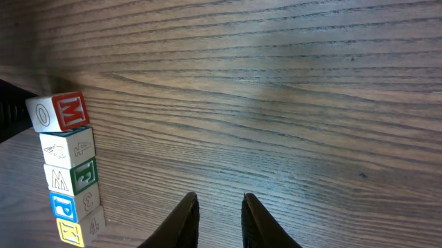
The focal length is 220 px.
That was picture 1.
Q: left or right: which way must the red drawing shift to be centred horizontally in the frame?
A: Right
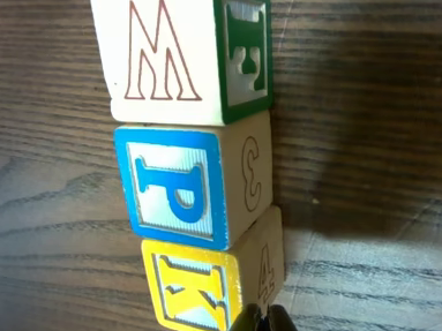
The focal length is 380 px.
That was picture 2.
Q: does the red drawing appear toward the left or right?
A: Left
